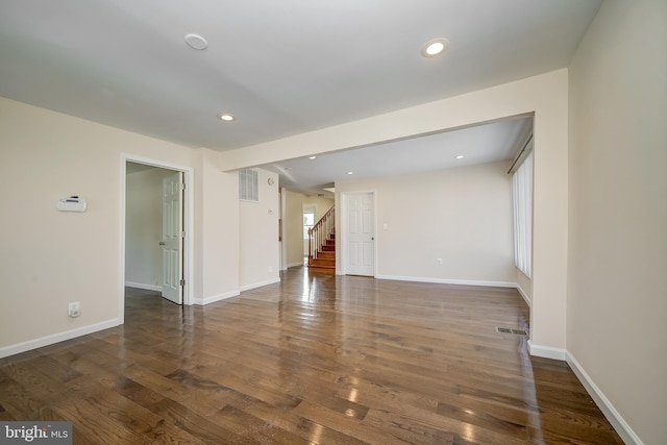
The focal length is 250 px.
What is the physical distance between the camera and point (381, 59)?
1940 mm

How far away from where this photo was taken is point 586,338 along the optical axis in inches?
71.9

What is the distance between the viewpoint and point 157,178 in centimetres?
501

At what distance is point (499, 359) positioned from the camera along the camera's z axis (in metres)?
2.26

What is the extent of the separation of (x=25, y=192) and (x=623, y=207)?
192 inches

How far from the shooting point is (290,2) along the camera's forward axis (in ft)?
4.72

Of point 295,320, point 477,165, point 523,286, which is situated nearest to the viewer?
point 295,320

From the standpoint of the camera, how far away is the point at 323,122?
3.05 m

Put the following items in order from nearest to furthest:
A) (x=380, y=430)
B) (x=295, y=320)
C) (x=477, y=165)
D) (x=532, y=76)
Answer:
(x=380, y=430)
(x=532, y=76)
(x=295, y=320)
(x=477, y=165)

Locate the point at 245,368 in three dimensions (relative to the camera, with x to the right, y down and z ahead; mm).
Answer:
(-756, 1253, 2162)

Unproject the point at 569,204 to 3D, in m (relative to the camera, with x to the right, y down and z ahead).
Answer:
(1.97, -0.15, 2.10)

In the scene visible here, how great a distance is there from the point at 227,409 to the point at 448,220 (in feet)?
16.7

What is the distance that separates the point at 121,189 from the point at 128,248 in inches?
112

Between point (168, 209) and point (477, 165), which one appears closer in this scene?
point (168, 209)

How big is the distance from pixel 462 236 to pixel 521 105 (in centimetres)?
347

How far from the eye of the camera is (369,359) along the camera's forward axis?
229 centimetres

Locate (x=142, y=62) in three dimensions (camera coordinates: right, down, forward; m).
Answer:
(-1.46, -1.23, 1.92)

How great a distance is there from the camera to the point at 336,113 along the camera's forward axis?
2803mm

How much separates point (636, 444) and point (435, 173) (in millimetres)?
4880

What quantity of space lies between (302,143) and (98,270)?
2.98m

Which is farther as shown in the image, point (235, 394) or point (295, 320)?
point (295, 320)

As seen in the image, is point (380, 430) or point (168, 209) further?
point (168, 209)

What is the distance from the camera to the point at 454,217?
5359 mm
